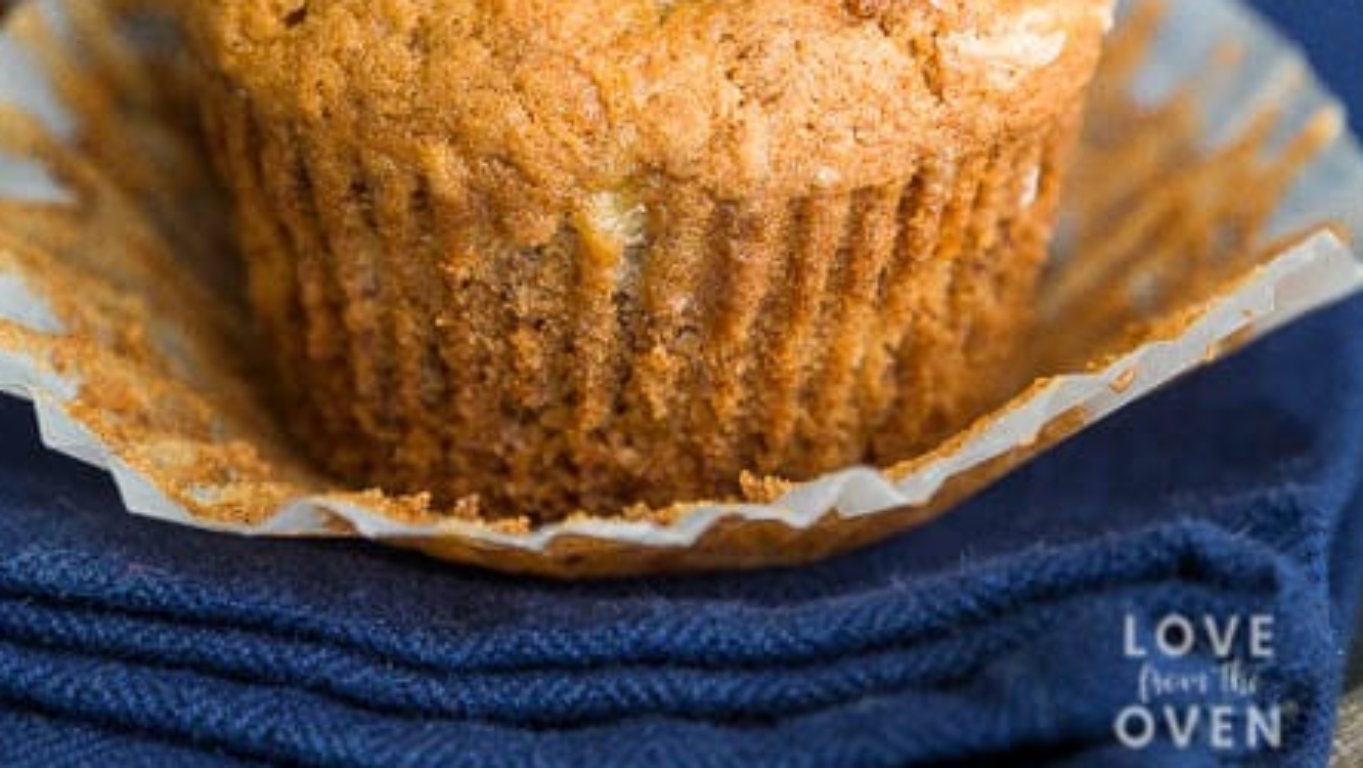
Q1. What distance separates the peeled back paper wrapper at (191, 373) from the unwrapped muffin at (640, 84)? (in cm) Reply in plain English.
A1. Best guess: 4.7 centimetres.

